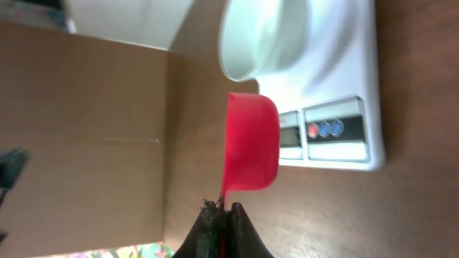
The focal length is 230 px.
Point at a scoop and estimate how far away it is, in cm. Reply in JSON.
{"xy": [252, 138], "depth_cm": 11.1}
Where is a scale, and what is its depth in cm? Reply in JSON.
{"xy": [323, 92], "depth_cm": 22.7}
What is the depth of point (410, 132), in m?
0.178
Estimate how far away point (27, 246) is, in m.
0.755
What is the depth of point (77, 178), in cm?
83.8
